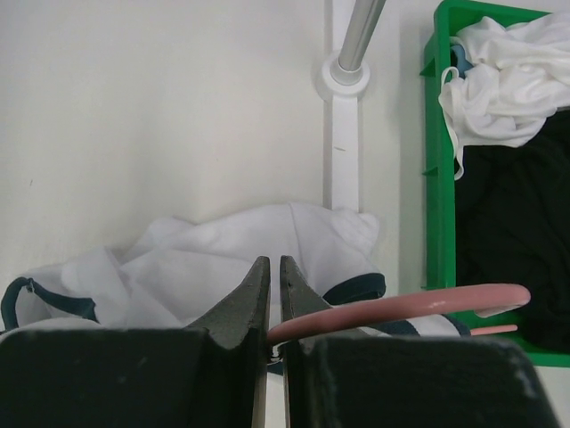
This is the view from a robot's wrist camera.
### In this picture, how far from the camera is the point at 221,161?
Around 0.378 meters.

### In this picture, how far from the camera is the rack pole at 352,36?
Around 0.321 meters.

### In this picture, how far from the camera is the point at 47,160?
Around 0.359 meters.

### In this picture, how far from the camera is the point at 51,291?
Around 0.316 meters.

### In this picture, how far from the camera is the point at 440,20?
Around 0.369 meters.

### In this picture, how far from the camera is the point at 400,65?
Around 0.422 meters.

